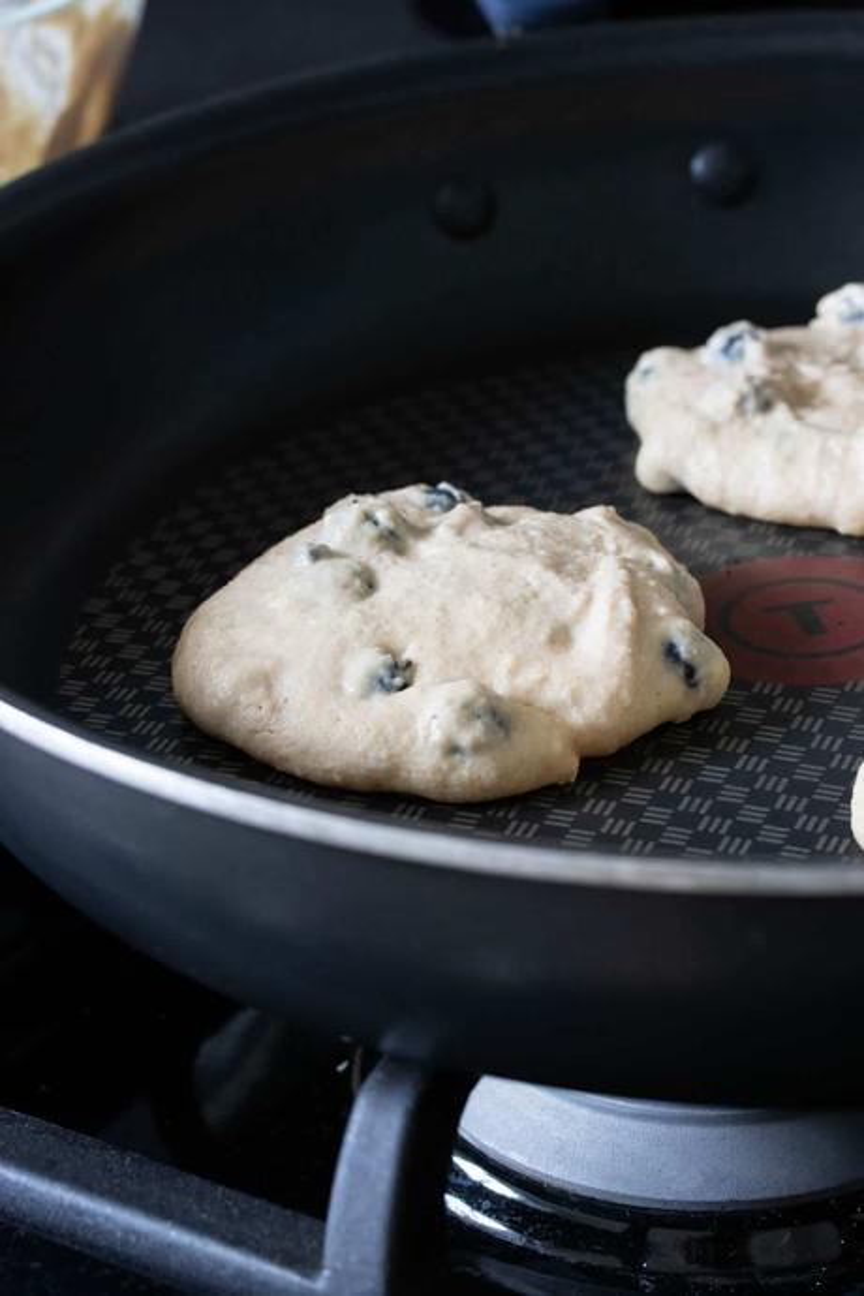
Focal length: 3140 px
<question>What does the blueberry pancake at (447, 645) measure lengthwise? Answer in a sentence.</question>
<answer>End to end, the blueberry pancake at (447, 645) spans about 10.0 centimetres.</answer>
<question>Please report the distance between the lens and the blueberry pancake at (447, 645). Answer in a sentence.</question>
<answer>Measured from the camera, the blueberry pancake at (447, 645) is 58.4 centimetres away.</answer>
